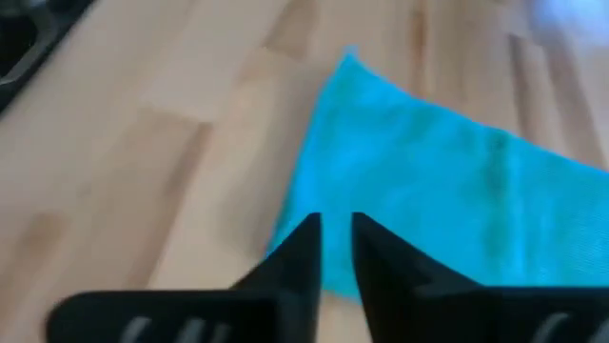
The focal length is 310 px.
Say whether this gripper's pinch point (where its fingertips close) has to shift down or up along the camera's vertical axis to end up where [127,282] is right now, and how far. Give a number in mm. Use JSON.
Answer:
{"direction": "down", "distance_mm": 29}

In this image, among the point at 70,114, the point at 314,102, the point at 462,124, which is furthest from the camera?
the point at 462,124

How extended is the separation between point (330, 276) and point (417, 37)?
8.10 inches

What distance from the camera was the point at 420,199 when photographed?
0.625 feet

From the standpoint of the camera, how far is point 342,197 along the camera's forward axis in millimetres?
178

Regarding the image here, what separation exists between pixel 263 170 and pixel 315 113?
2.06 inches

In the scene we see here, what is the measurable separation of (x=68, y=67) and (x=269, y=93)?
10.9 centimetres

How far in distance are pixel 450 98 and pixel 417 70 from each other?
3.4cm

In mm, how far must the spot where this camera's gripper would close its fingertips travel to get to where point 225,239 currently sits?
68

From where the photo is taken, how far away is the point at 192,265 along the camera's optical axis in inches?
5.65

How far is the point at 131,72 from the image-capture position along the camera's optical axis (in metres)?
0.173

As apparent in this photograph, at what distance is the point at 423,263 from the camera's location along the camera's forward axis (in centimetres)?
6.8

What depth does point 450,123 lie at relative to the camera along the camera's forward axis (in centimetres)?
22.3

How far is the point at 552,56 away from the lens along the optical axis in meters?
0.297

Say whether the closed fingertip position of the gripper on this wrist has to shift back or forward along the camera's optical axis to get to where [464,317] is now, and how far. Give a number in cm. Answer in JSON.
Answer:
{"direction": "back", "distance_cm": 6.8}

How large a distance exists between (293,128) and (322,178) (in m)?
0.036

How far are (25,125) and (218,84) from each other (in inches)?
3.77

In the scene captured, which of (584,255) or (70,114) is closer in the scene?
(70,114)

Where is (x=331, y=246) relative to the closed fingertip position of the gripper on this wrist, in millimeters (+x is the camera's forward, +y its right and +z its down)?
(56, 2, 21)

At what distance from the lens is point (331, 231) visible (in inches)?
6.62

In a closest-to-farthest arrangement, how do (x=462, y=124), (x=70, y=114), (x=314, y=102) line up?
1. (x=70, y=114)
2. (x=314, y=102)
3. (x=462, y=124)

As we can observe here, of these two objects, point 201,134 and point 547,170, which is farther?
point 547,170

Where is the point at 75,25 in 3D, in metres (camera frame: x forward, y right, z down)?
(0.176, -0.134, -0.085)

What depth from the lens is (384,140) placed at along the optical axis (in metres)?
0.202

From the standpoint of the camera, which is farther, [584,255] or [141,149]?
[584,255]

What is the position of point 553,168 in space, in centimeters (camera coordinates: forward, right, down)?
(23.3, 18.7, -0.4)

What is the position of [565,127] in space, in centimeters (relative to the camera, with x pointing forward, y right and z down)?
(25.9, 21.8, -3.9)
